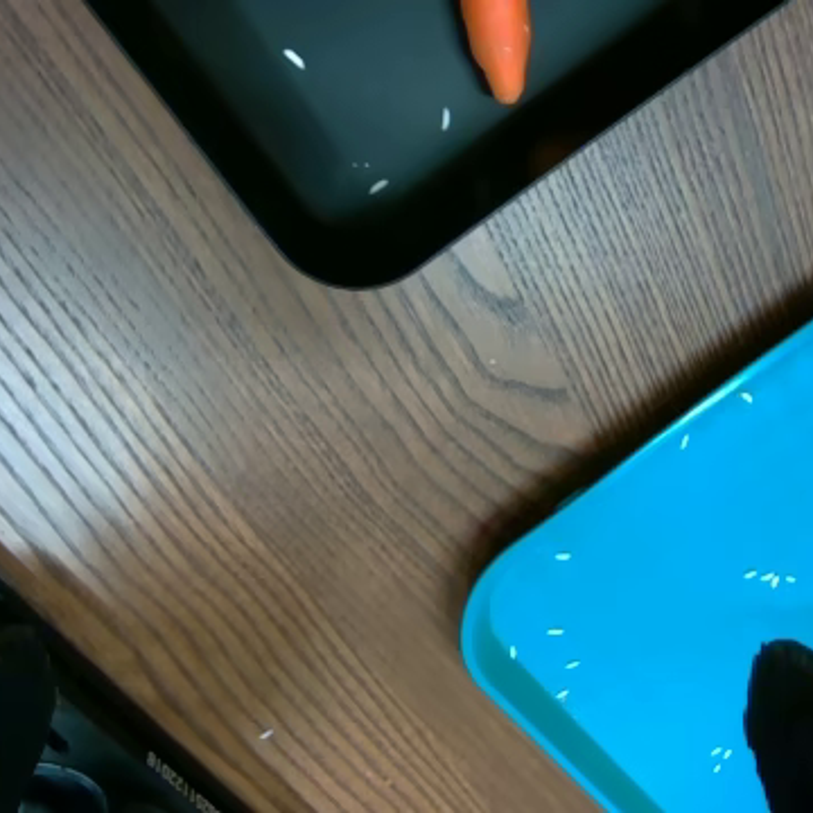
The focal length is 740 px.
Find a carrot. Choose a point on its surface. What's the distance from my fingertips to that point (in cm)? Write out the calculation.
Where the fingertips would meet: pixel (394, 668), depth: about 9.5 cm
Carrot: pixel (500, 41), depth: about 19.1 cm
Forward = object depth - fingertip depth = 19.1 - 9.5 = 9.6 cm
Right of the fingertips: about 2.7 cm
Down from the fingertips: about -13.0 cm
Total distance = sqrt(forward^2 + right^2 + down^2) = sqrt(9.6^2 + 2.7^2 + (-13.0)^2) = 16.4 cm
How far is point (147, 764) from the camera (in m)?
0.267
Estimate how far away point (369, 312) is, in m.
0.236
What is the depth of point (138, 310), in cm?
22.6
